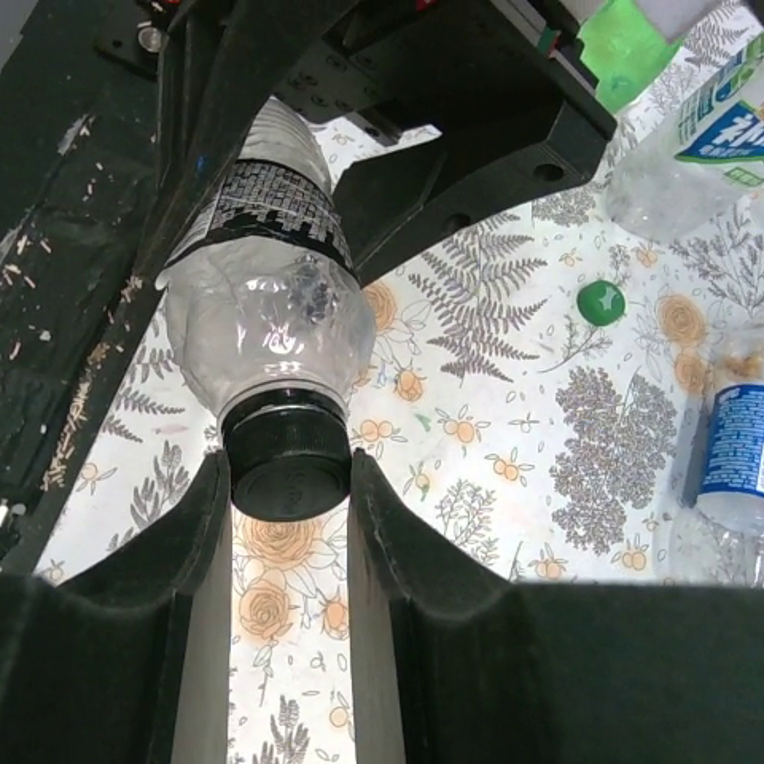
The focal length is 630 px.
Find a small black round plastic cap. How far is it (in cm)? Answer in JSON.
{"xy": [290, 457], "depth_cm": 13.5}
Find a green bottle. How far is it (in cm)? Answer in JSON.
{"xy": [626, 54], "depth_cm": 37.1}
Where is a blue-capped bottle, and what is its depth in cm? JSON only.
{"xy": [742, 537], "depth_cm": 36.1}
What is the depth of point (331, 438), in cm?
14.1
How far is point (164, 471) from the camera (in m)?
0.33
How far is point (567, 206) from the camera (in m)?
0.45
